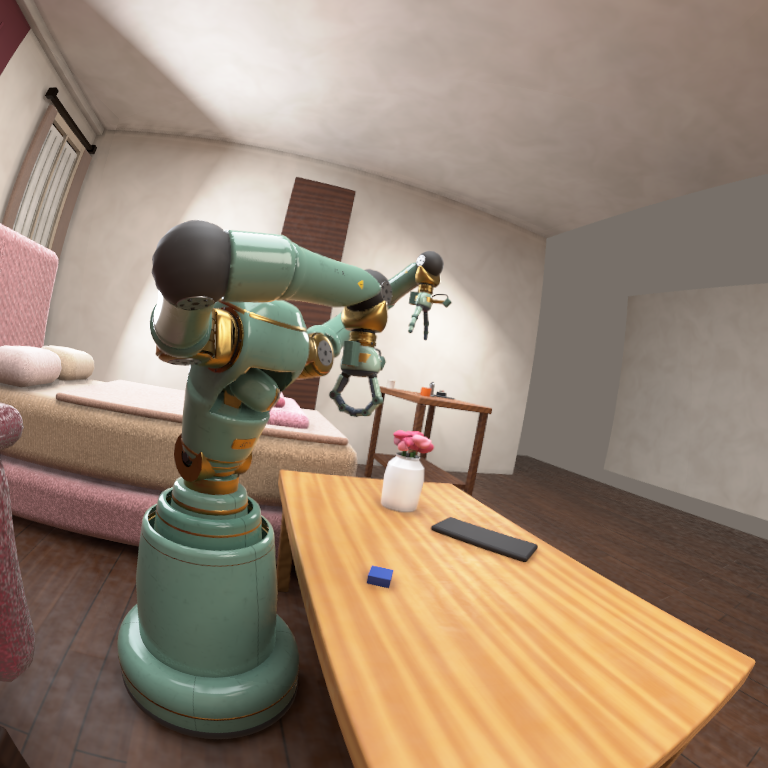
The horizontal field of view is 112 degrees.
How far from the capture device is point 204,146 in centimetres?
298.5

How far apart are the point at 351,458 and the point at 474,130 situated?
257.9 centimetres

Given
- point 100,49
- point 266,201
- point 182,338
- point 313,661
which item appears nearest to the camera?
point 182,338

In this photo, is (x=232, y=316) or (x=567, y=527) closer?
(x=232, y=316)

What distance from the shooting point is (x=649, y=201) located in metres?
2.713

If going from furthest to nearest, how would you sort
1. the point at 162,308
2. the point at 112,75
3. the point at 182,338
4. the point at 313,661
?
the point at 112,75 > the point at 313,661 > the point at 182,338 > the point at 162,308

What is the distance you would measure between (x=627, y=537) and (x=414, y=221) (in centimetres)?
342.5

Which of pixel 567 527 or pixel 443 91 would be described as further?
pixel 567 527

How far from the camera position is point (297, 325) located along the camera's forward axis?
716 mm

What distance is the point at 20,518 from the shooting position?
111.8 cm

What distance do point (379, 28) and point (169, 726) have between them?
9.941 feet

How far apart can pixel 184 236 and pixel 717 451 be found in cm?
564.9

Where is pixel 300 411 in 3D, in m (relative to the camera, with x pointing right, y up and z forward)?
(-0.354, -0.116, 1.631)

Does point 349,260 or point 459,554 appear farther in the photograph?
point 349,260

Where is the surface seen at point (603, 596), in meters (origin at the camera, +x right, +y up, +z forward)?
(0.480, -0.464, 0.675)

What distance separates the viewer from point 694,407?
411.7 cm

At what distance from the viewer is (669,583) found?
62.71 inches

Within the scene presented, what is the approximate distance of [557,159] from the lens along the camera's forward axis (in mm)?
2604

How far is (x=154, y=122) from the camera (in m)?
2.621

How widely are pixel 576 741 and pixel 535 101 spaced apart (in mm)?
2973

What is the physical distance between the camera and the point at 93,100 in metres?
2.105

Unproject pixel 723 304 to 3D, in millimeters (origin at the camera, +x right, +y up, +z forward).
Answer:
(4527, 1060, 3767)

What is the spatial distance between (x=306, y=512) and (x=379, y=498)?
0.306 metres
